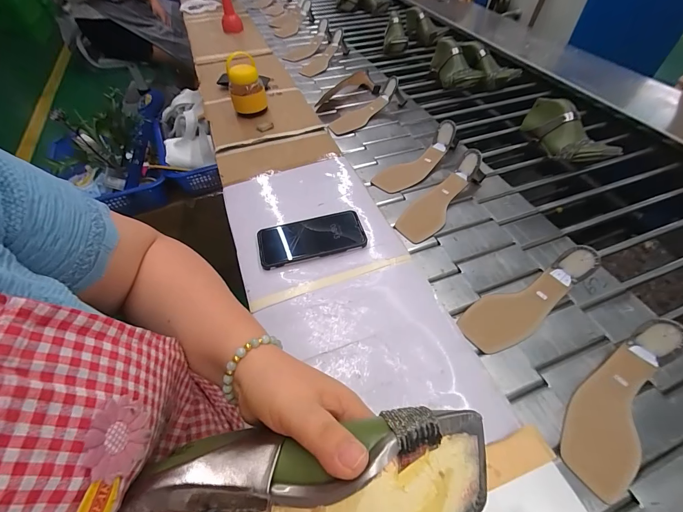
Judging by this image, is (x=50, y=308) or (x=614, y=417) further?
(x=614, y=417)

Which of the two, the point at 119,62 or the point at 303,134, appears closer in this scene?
the point at 303,134

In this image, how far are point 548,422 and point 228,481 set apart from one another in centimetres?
37.4

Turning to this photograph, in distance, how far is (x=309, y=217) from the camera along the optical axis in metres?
0.527

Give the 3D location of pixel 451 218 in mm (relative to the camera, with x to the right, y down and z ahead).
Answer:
(209, -73, 593)

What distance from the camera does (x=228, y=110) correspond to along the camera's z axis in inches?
32.17

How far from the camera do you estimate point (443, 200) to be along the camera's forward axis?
23.91 inches

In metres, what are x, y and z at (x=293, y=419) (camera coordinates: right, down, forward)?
(-0.030, 0.101, 0.201)

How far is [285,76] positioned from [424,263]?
2.323ft

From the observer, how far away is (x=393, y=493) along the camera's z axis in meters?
0.179

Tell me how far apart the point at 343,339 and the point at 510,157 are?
64.6cm

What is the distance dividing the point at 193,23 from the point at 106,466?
4.887 ft

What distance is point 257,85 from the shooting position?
0.715m

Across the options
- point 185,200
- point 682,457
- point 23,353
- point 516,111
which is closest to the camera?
point 23,353

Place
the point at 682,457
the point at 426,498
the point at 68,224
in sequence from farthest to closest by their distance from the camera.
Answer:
the point at 682,457, the point at 68,224, the point at 426,498

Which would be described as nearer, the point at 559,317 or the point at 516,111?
the point at 559,317

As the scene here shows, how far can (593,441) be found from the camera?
367 mm

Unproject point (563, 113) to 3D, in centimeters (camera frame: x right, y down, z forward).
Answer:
(49.1, -31.5, 67.5)

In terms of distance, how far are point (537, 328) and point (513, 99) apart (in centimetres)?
73.3

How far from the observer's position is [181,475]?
195 mm

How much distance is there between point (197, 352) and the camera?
0.882 ft

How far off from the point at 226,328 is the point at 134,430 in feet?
0.300

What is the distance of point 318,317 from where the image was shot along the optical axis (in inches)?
16.54
